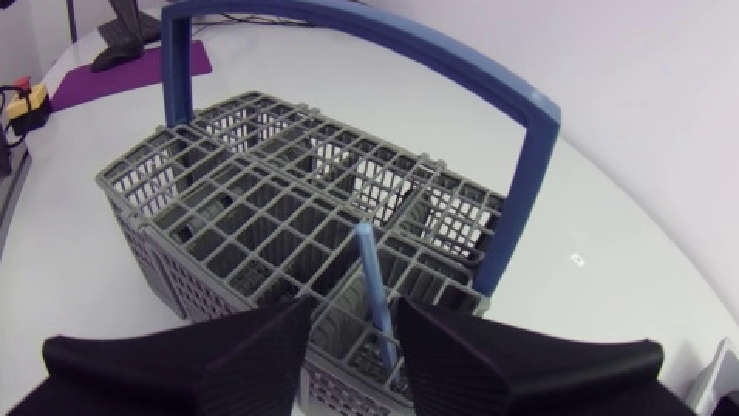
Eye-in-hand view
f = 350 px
Prompt: How much further from the lens than the spot at pixel <212, 163> is the spot at pixel <107, 16>?
Response: roughly 1521 mm

Prompt: How much further from the lens than the spot at pixel <504, 220> is the spot at pixel <619, 85>?
Response: roughly 348 mm

Prompt: How much further from the lens than the blue-handled utensil near <373, 285> is the spot at pixel <469, 23>?
Response: roughly 634 mm

Prompt: How much further from the lens than the spot at pixel <388, 14> is the spot at pixel <141, 158>?
Response: roughly 75 mm

